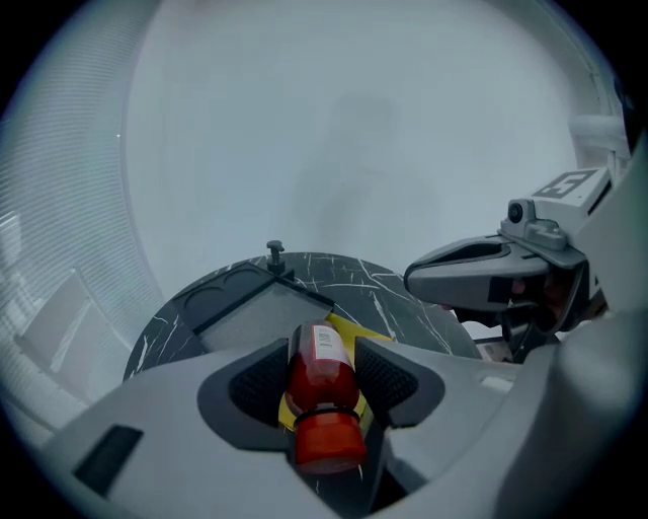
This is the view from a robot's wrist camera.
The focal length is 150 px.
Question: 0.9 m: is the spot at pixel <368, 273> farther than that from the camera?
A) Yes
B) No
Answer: B

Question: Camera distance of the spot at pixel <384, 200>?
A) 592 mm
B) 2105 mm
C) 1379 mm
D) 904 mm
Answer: A

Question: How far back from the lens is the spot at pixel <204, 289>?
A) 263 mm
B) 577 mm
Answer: A

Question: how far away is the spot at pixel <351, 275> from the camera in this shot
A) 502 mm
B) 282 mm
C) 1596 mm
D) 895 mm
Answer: A

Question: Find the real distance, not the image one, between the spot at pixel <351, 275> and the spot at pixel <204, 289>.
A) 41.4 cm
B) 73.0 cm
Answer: A

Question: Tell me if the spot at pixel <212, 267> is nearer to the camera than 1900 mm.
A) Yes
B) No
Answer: A

